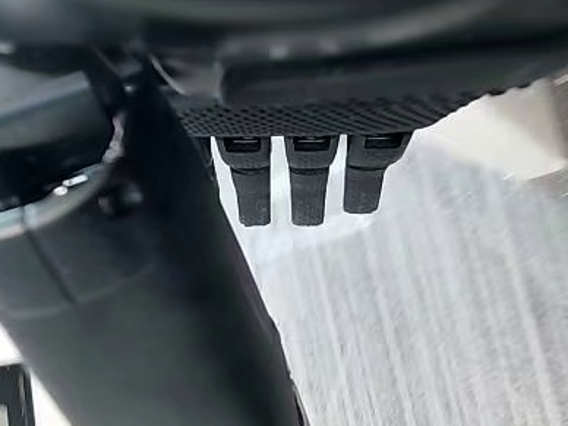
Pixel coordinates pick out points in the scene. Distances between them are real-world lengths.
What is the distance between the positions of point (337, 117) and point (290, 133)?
0.72 inches

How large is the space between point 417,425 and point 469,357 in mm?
150

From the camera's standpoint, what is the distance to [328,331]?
81.8 centimetres

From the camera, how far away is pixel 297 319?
34.14 inches

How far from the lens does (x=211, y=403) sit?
52 millimetres

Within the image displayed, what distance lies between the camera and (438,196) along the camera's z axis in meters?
0.687

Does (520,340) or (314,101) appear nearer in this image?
(314,101)

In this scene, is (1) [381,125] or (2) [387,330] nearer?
(1) [381,125]

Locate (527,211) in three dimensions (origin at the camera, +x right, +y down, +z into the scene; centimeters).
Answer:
(32.9, 0.0, 60.3)

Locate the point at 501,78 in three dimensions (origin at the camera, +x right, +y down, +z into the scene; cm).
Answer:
(2.8, -1.7, 5.9)

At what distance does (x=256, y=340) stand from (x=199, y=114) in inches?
1.67

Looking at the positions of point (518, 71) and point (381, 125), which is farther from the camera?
point (381, 125)

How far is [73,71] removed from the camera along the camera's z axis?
0.162 ft

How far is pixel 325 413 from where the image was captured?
812mm

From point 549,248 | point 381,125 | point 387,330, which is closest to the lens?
point 381,125

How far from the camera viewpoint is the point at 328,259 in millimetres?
824

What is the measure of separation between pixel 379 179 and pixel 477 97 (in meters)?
0.078

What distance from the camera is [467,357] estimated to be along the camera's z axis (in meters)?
0.643

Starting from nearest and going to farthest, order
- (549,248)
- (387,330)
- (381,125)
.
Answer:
(381,125) → (549,248) → (387,330)

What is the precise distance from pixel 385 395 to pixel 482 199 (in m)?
0.361

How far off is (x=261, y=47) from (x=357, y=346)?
2.554 feet

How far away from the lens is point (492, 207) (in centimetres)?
63.3

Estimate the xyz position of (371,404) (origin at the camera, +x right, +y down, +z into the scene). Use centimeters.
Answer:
(15.3, 33.9, 74.8)
